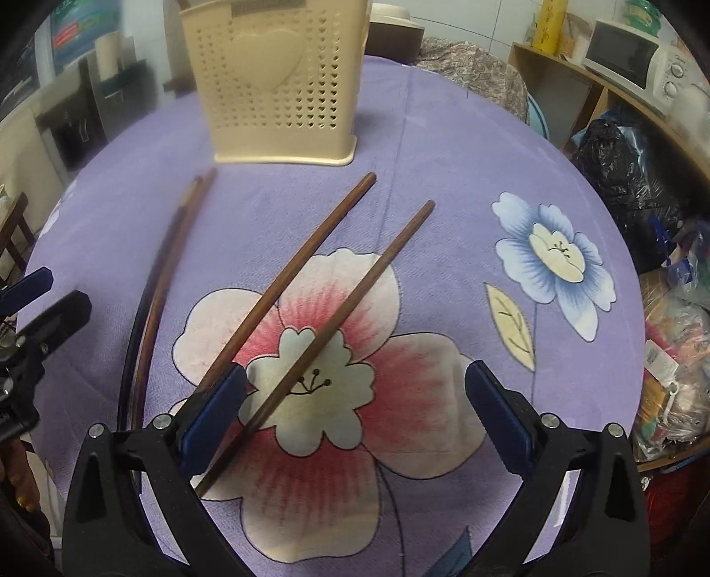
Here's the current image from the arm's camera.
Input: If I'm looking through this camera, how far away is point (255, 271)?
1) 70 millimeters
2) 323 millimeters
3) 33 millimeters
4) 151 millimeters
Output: 4) 151 millimeters
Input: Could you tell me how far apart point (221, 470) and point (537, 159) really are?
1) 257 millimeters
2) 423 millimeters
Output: 2) 423 millimeters
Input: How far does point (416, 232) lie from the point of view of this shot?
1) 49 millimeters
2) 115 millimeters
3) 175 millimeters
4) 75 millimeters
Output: 3) 175 millimeters
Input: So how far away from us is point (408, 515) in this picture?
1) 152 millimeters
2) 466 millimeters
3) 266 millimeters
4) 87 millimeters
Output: 4) 87 millimeters
